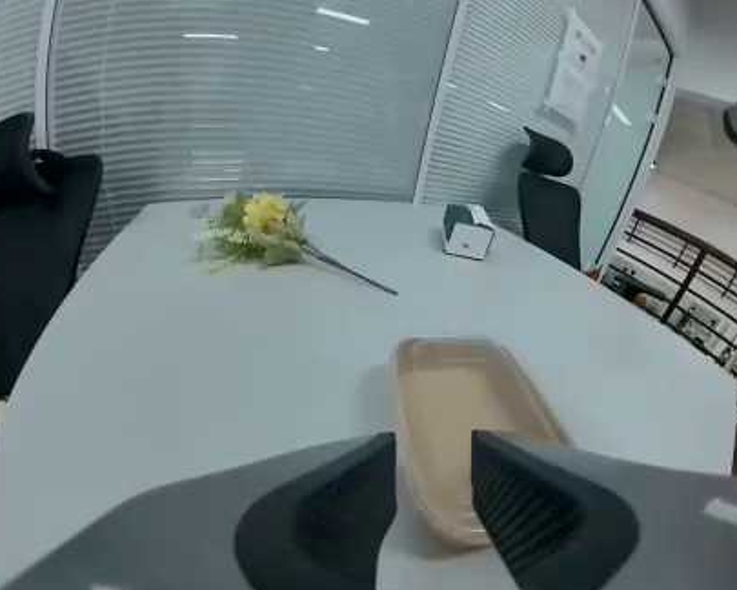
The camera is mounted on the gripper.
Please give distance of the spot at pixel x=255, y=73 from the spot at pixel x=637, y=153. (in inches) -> 96.5 inches
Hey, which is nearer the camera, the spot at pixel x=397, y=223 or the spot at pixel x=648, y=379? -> the spot at pixel x=648, y=379
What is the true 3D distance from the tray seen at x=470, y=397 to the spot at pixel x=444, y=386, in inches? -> 1.0 inches
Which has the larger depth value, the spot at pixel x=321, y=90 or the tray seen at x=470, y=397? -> the spot at pixel x=321, y=90
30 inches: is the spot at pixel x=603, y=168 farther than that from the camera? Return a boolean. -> true
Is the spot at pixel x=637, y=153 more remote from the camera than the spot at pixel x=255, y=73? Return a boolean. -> true
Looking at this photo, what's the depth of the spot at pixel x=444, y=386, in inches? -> 8.8 inches
